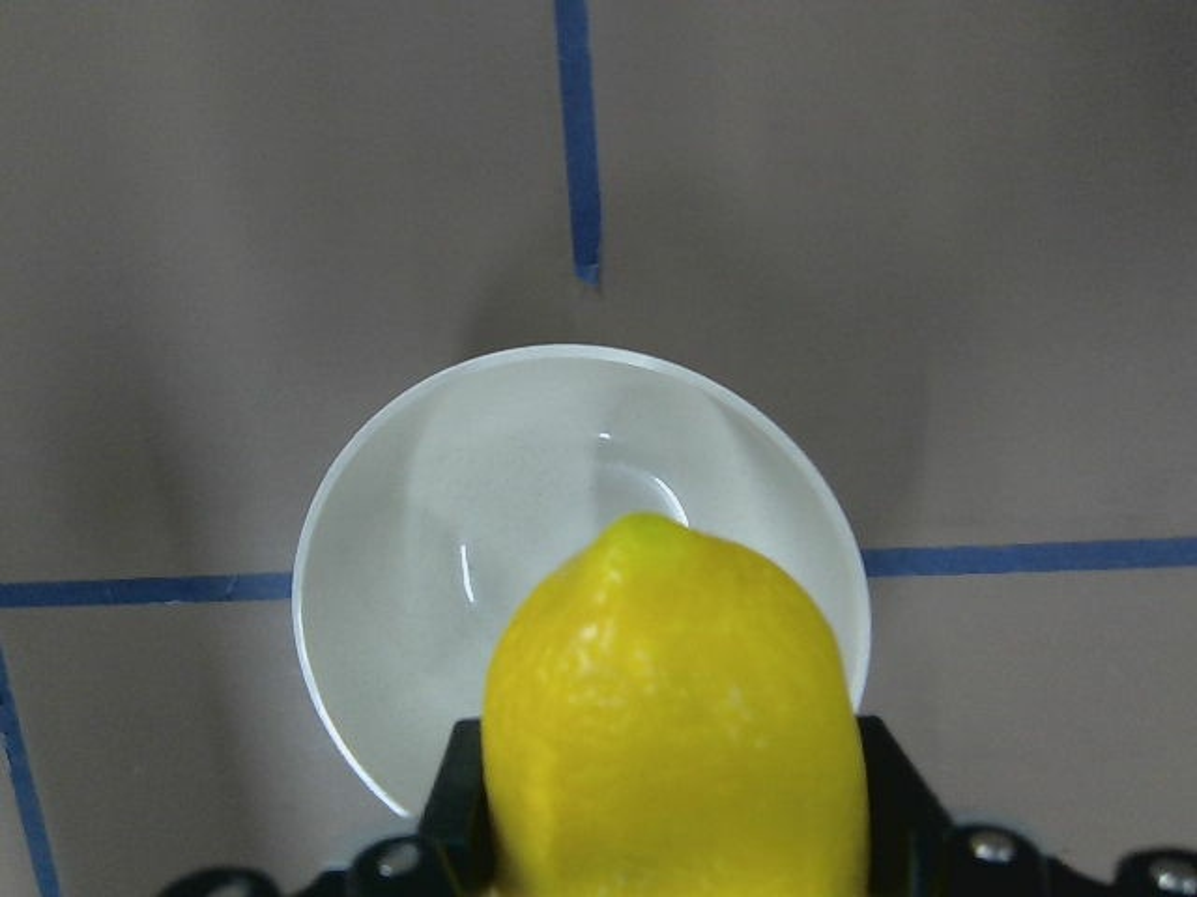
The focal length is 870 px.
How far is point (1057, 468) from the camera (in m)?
0.27
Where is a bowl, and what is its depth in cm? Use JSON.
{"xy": [492, 471], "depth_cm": 28.5}
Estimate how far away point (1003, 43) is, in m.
0.25
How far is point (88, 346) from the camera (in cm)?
29.8
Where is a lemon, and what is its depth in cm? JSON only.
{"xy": [670, 739], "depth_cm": 11.9}
